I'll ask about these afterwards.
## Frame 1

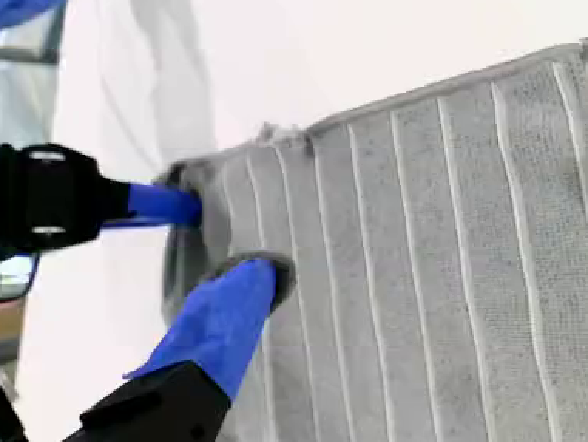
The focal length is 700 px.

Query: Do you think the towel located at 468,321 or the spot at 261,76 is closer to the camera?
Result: towel located at 468,321
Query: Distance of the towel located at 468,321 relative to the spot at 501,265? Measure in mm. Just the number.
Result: 26
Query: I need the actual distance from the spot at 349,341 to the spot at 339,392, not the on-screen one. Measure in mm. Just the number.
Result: 23
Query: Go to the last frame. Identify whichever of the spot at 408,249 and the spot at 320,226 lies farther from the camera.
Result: spot at 320,226
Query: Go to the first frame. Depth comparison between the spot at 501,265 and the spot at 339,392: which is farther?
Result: spot at 339,392
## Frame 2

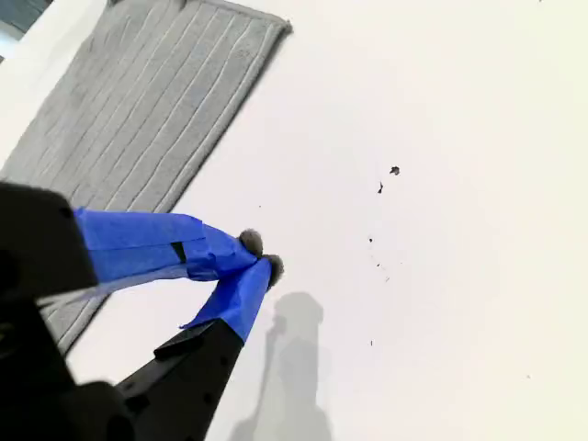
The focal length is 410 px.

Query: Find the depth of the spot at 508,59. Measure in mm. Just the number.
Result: 156
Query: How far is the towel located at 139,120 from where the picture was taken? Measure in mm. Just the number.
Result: 296
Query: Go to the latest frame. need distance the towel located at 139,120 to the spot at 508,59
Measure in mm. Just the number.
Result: 237
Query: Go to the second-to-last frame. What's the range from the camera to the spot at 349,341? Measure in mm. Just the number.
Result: 309
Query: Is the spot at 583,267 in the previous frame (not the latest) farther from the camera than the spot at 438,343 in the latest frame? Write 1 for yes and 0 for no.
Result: 1
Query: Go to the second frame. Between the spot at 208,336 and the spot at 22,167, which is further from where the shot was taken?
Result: spot at 22,167
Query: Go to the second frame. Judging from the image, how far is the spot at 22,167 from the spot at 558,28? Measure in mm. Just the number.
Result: 415
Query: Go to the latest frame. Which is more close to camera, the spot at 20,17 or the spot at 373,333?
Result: spot at 373,333
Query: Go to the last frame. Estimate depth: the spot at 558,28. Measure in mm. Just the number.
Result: 148
